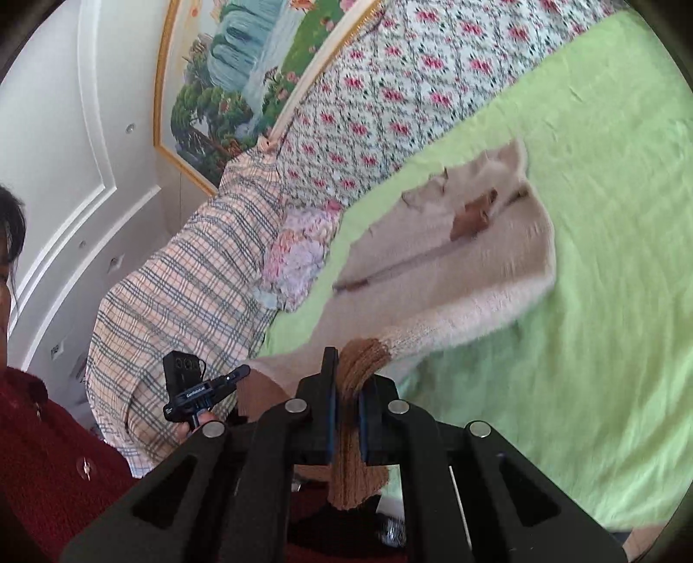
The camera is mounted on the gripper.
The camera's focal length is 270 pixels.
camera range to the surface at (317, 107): 66.4 centimeters
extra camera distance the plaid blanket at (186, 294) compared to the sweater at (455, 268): 43.2 centimeters
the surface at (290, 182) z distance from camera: 94.3 centimeters
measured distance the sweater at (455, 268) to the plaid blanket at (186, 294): 77.1 centimeters
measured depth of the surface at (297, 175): 89.9 centimeters
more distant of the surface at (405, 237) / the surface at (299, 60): the surface at (299, 60)
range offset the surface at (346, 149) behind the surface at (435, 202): 24.1 centimeters
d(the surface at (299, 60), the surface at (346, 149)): 47.1 centimeters
